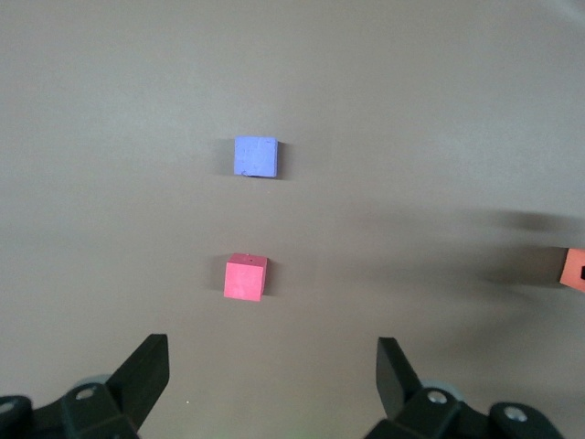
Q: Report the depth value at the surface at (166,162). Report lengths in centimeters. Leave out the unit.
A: 59.8
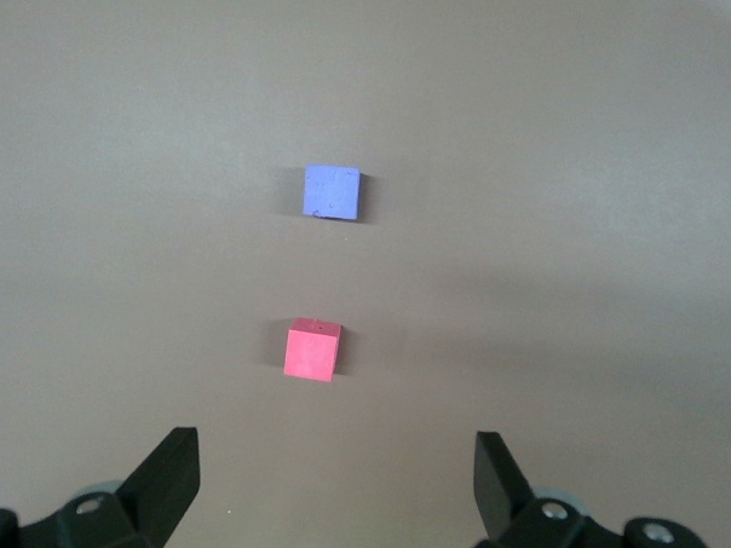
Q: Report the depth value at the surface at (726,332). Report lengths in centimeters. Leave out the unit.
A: 61.8
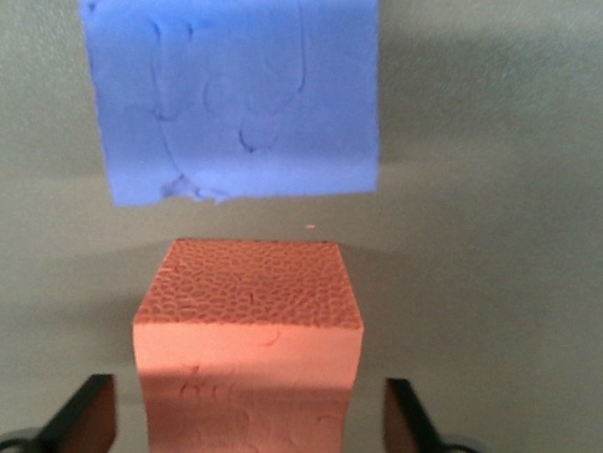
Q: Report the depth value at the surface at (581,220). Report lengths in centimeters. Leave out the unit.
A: 18.1
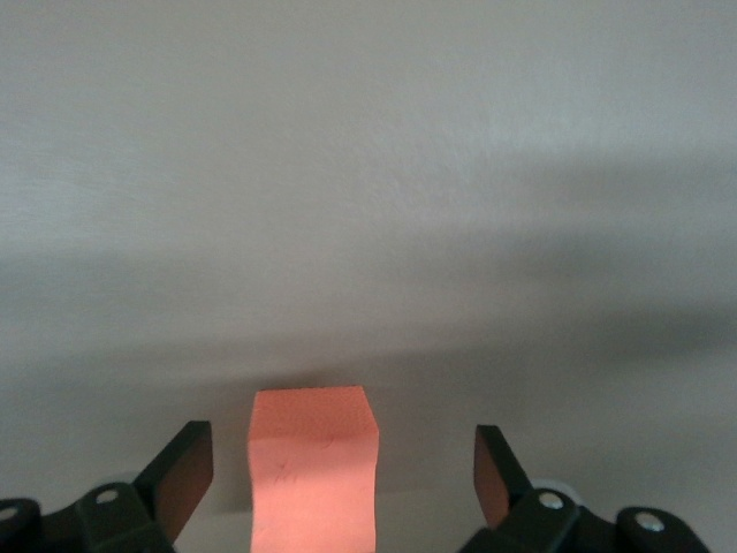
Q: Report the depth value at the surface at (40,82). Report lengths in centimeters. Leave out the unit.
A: 21.0
